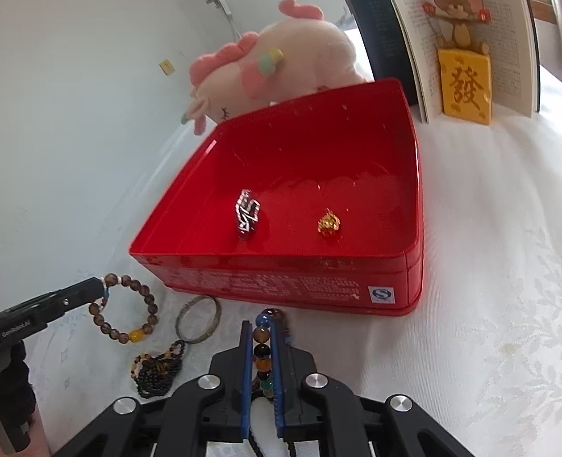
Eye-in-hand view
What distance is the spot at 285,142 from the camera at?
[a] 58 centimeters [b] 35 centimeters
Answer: b
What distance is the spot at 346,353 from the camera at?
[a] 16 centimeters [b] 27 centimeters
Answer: a
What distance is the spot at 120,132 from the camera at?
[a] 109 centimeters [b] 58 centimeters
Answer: a
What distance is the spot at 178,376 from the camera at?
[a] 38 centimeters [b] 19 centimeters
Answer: b
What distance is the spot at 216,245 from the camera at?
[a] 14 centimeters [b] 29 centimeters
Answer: b
